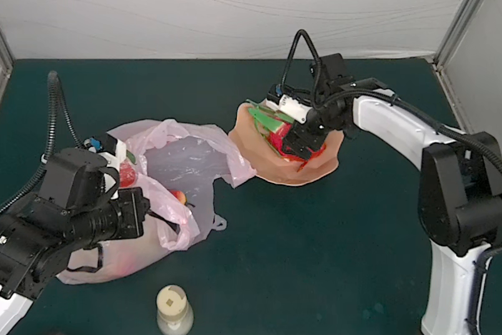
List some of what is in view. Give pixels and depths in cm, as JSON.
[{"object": "small beige bottle", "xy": [175, 317], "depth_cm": 73.7}]
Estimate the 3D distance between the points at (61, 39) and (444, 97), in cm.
102.1
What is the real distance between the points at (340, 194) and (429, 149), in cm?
45.7
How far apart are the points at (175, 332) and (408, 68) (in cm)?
90.9
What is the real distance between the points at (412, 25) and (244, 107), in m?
0.520
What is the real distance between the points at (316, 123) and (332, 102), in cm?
13.3
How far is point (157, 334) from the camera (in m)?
0.799
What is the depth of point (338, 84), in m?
0.818
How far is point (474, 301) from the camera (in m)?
0.599
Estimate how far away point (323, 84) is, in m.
0.822
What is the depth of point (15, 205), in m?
0.526
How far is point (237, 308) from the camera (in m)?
0.825
